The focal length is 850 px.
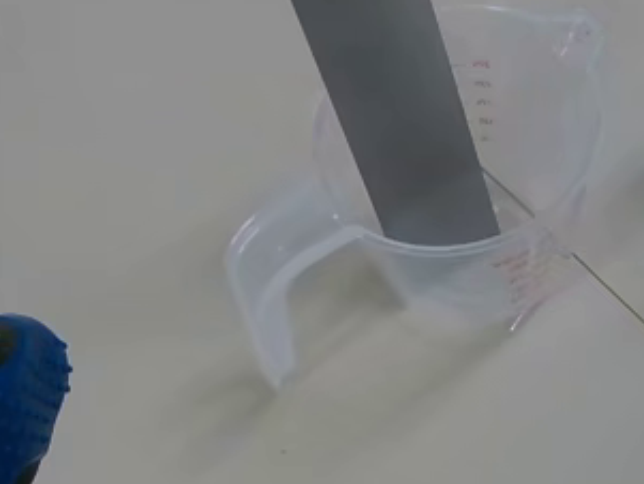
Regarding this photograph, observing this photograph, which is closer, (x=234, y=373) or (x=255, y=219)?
(x=255, y=219)

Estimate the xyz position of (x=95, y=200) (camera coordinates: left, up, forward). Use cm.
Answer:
(10.3, 1.8, 38.5)

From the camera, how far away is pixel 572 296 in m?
0.317

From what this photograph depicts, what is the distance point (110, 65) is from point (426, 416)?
0.783ft

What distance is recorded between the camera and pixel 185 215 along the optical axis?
37.1 centimetres

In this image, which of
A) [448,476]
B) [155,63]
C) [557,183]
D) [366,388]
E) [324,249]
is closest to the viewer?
[324,249]

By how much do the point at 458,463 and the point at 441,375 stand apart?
3.4 centimetres

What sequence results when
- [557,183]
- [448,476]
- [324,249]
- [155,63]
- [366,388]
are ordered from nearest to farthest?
[324,249], [448,476], [366,388], [557,183], [155,63]

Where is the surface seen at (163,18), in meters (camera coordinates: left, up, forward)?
(0.079, 0.111, 0.432)

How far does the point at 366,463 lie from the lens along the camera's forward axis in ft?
0.988

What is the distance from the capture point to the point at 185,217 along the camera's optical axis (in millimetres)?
371

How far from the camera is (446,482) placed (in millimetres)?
292

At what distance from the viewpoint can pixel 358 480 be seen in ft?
0.979

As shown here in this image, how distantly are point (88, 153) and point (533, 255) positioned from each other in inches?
8.34

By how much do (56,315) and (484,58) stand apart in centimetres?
20.4

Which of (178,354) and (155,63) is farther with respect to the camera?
(155,63)

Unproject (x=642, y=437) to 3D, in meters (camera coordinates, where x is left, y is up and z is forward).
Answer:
(-0.111, -0.068, 0.286)

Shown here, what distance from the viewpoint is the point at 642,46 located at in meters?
0.368

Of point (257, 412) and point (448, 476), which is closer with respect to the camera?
point (448, 476)

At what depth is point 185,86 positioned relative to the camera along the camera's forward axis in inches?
16.04

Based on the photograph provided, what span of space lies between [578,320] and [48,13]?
0.312m

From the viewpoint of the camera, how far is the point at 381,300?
33.2 cm

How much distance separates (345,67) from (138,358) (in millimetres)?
144
